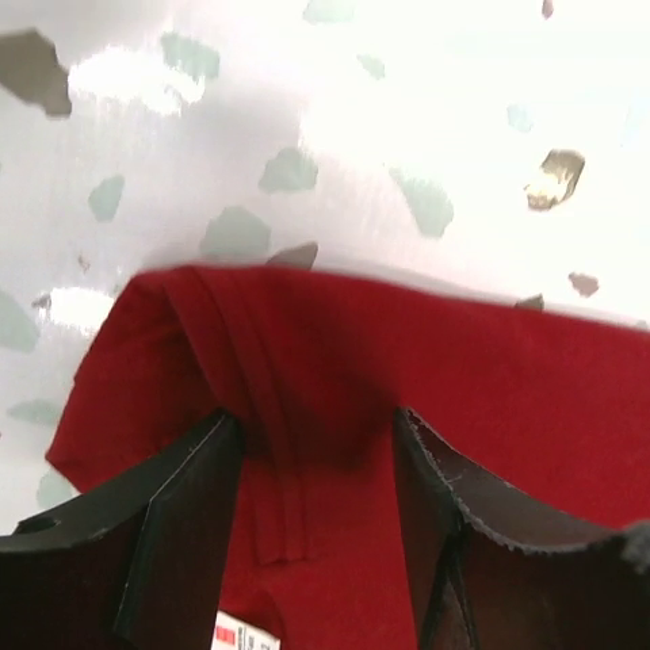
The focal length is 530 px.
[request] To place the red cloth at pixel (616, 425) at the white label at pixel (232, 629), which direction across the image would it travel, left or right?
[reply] left
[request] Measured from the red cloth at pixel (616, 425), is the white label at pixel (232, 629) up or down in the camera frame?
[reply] down
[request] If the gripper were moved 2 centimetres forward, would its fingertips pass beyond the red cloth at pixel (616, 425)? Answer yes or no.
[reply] yes
